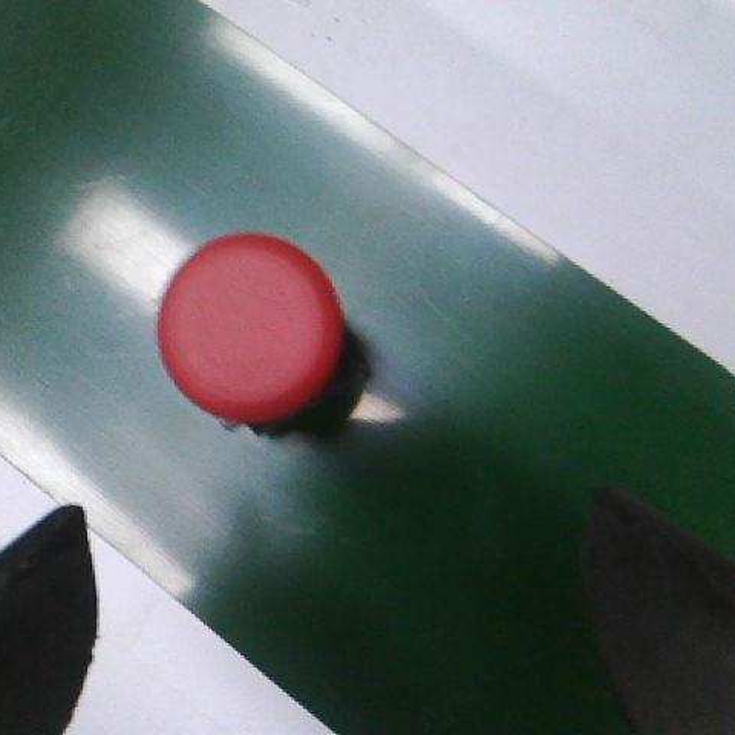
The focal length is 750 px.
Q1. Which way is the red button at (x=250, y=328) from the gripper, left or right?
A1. Left

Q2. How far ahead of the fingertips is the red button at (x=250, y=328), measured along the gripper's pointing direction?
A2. Approximately 0.031 metres

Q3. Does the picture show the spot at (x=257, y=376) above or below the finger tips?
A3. Above

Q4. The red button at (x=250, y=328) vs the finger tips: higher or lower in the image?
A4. Higher

